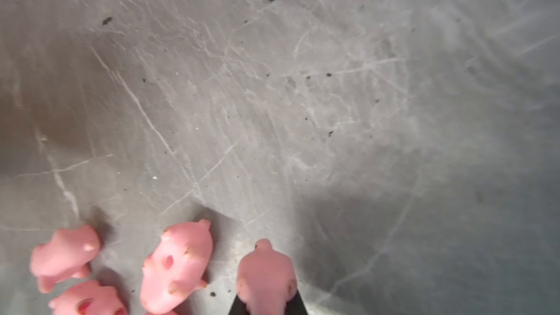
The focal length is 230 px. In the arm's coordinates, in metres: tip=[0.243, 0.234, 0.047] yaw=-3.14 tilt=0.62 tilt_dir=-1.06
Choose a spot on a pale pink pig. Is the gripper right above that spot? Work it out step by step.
Pale pink pig: pixel (265, 277)
Spot straight below the gripper: (285, 259)
Gap right in the image: about 0.006 m (measured parallel to the ground, though from here the point appears left of the landing spot)
Gap up in the image: about 0.011 m (measured parallel to the ground, though from here the point appears below the landing spot)
Image right, in the arm's axes = (cos(yaw), sin(yaw)) = (cos(-3.14), sin(-3.14)) = (-1.000, -0.002)
Image up, in the arm's axes = (-sin(yaw), cos(yaw)) = (0.002, -1.000)
Move = gap right * image right + gap up * image up = 0.006 * (-1.000, -0.002) + 0.011 * (0.002, -1.000) = (-0.006, -0.011) m
Goal = tip + move = (0.243, 0.234) + (-0.006, -0.011) = (0.237, 0.223) m
Length of the move = sqrt((-0.006)^2 + (-0.011)^2) = 0.013 m
Lined up (within 0.02 m)? 0.013 < 0.02, so yes
